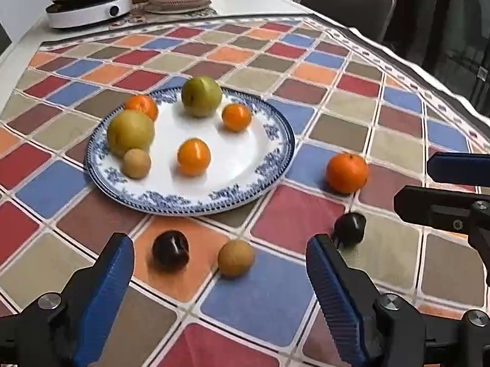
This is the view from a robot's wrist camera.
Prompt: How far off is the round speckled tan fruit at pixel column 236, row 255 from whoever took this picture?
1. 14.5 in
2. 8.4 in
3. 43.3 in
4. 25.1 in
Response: 2.

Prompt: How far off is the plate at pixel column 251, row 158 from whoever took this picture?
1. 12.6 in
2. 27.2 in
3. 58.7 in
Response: 1.

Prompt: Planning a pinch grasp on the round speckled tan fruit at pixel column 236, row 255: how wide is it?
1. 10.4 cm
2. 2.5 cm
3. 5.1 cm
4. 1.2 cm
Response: 2.

